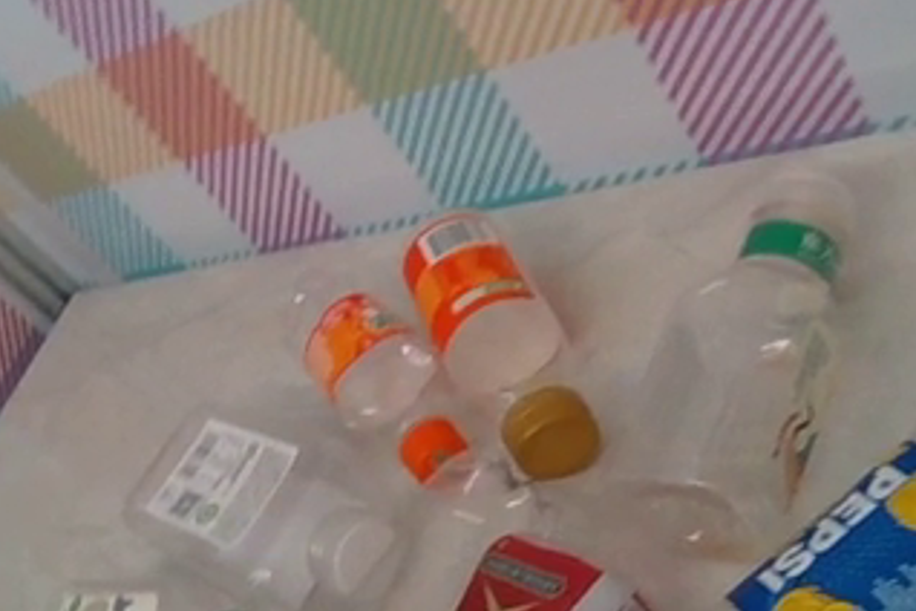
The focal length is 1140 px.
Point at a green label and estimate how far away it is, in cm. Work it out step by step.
Pixel: (793, 240)
Opposite edges: (749, 232), (840, 259)
Size in pixels = √((840 − 749)² + (259 − 232)²) = 95 px
True size ≈ 3.7 cm
Depth = focal length × true size / size in pixels = 1140 × 3.7 / 95 = 44.4 cm
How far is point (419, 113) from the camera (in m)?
0.657
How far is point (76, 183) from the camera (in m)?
0.861
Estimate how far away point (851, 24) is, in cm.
50.5
